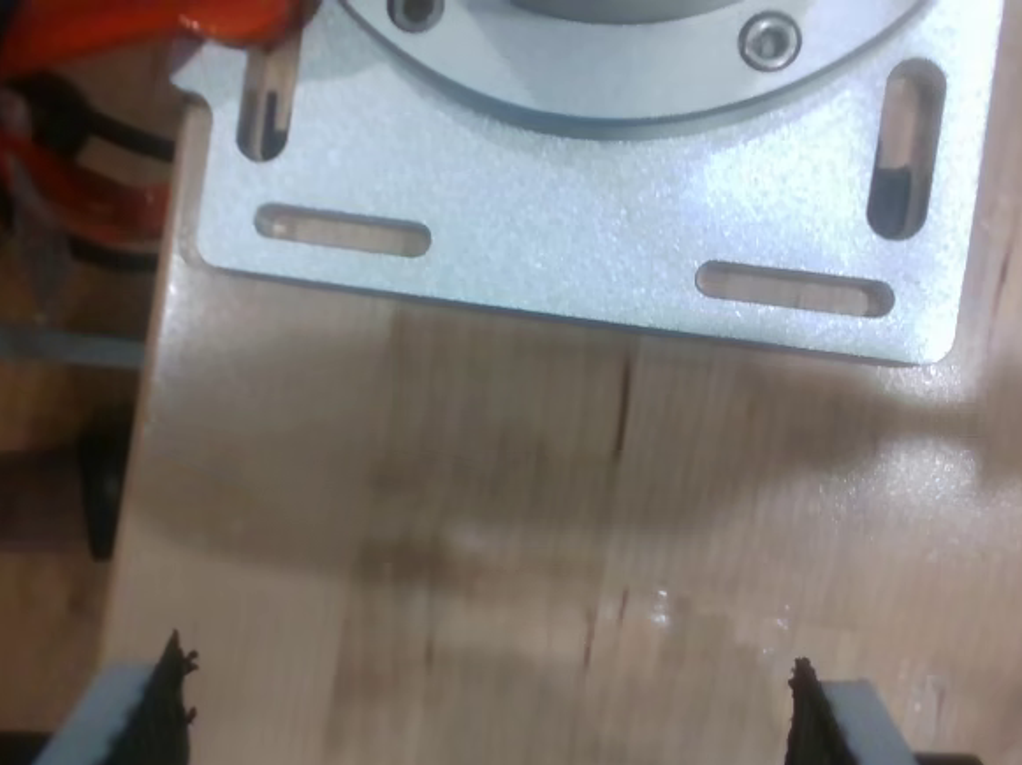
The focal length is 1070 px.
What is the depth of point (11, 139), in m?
0.195
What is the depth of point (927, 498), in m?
0.177
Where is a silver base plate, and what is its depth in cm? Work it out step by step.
Location: (554, 227)
Opposite edges: (204, 182), (977, 182)
Apparent span = 977 - 204 = 773 px
Actual span ≈ 12.7 cm
Distance from the camera = focal length · actual span / apparent span = 1070 · 12.7 / 773 = 17.6 cm
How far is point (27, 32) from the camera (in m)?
0.170
